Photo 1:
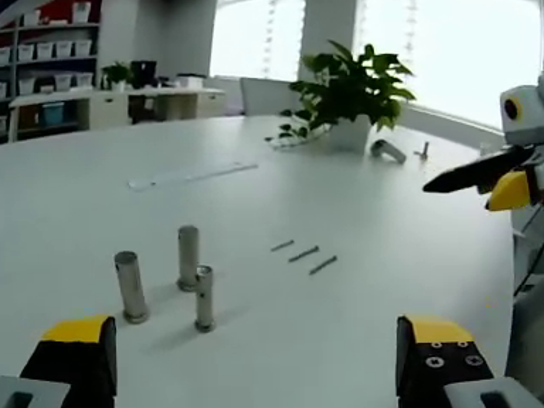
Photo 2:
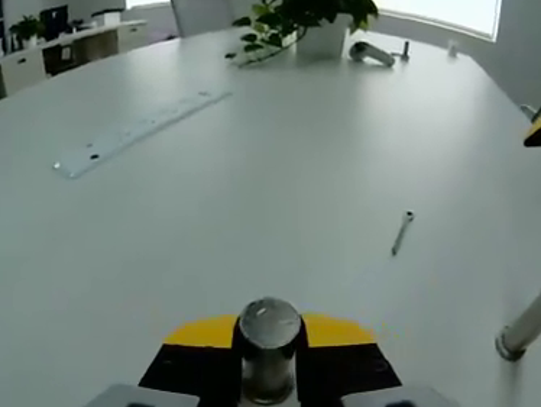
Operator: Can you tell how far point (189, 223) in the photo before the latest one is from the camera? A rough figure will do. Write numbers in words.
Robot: Forty centimetres
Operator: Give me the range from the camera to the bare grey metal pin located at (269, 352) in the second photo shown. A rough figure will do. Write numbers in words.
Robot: Nine centimetres
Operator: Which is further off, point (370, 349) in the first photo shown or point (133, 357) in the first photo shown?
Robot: Point (370, 349) in the first photo shown
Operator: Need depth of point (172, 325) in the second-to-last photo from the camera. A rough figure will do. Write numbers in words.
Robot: Twenty-four centimetres
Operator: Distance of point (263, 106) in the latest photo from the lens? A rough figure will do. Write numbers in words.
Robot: Forty-two centimetres
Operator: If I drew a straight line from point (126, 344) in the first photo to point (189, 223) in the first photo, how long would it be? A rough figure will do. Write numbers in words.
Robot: Twenty-two centimetres
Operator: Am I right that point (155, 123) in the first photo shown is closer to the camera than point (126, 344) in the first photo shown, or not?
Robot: No
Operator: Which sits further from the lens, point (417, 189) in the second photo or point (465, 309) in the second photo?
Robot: Point (417, 189) in the second photo
